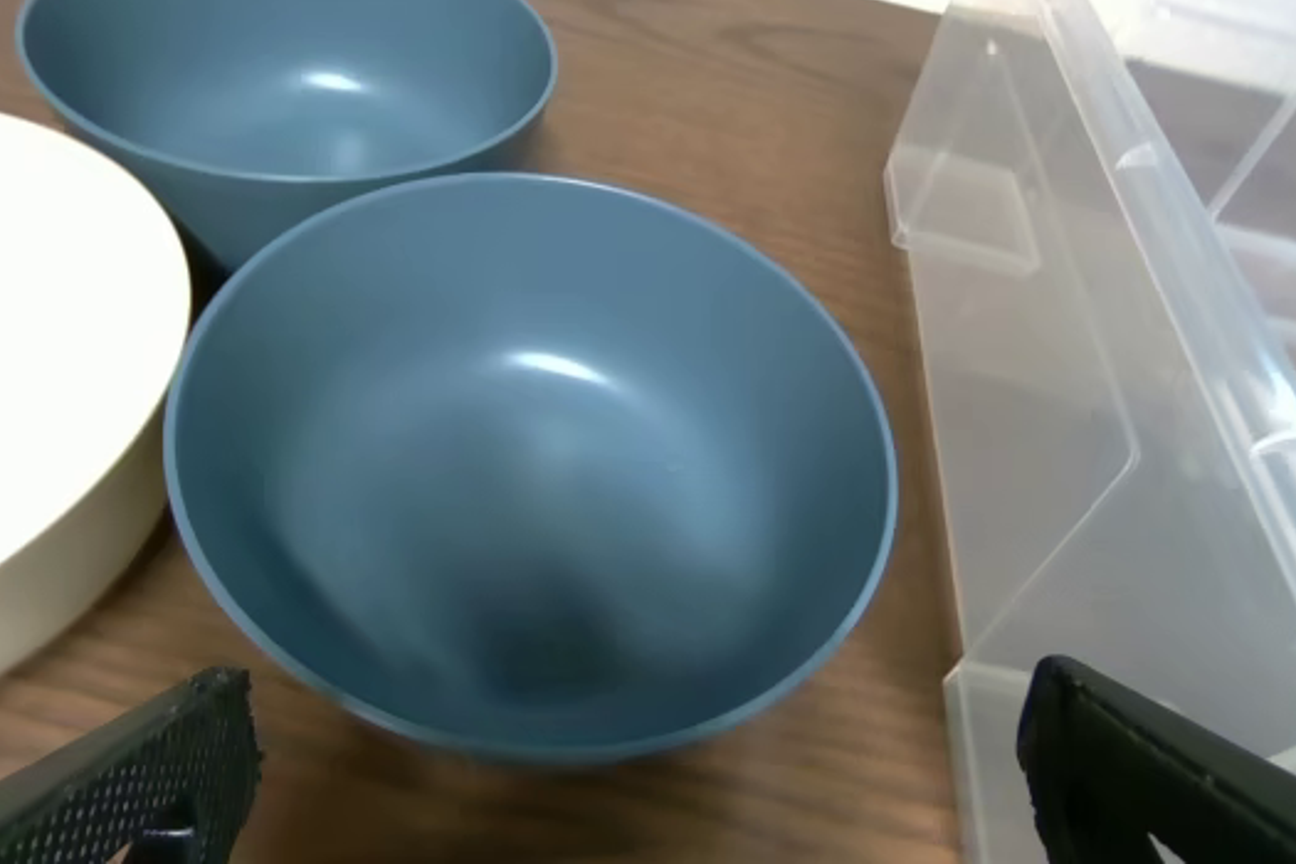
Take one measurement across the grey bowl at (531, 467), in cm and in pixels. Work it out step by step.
Actual size ≈ 15.7 cm
Edges: (174, 388), (888, 547)
Size in pixels = √((888 - 174)² + (547 - 388)²) = 731 px
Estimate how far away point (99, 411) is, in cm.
23.5
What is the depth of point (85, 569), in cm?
16.9
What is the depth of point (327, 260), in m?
0.213
